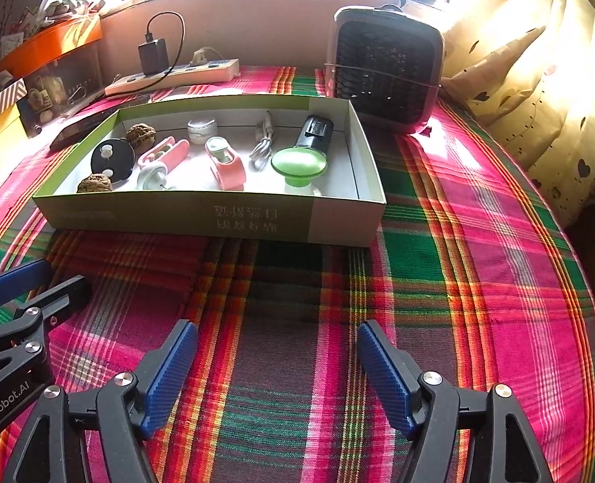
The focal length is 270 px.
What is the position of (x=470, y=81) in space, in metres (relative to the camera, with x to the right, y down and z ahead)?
(0.321, -0.293, 0.353)

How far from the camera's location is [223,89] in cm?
32.5

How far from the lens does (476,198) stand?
0.204 meters

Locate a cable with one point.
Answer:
(263, 145)

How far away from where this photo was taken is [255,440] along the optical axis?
86mm

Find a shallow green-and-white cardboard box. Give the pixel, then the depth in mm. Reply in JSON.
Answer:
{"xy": [207, 220], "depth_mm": 139}

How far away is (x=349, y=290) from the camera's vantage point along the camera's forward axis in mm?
135

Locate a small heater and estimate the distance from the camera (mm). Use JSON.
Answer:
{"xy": [386, 67], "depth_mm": 207}

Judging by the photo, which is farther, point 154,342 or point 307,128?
point 307,128

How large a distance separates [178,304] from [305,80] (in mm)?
393

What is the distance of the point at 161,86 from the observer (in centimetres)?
36.0

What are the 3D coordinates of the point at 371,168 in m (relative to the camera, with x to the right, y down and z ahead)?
(0.044, -0.044, 0.153)

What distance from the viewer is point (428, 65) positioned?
0.625 feet

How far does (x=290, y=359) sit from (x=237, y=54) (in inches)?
22.91

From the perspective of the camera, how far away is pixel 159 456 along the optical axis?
74mm

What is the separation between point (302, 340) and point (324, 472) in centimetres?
6.2

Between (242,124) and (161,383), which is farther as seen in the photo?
(242,124)

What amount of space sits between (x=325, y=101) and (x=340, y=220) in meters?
0.141

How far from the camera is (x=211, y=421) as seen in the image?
89 millimetres

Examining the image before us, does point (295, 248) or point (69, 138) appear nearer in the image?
point (295, 248)
